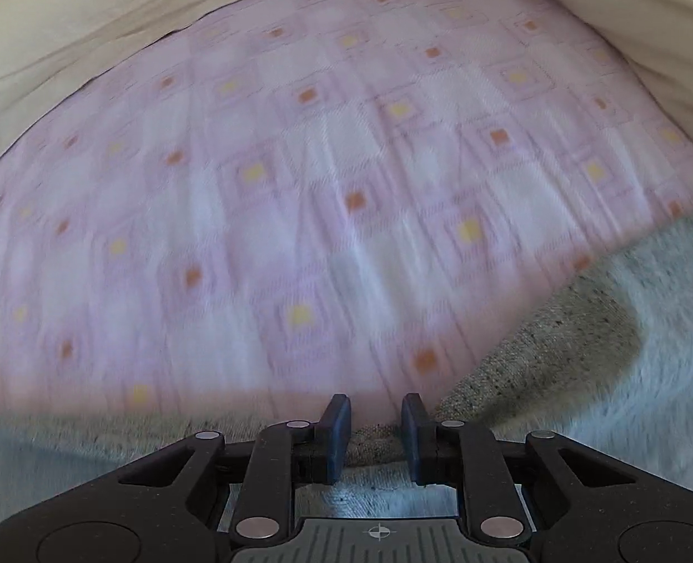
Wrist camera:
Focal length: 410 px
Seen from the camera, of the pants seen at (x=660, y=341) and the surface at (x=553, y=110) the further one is the surface at (x=553, y=110).
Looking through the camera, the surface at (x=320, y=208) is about 7 inches away.
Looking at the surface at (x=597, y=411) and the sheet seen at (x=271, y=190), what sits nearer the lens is the surface at (x=597, y=411).
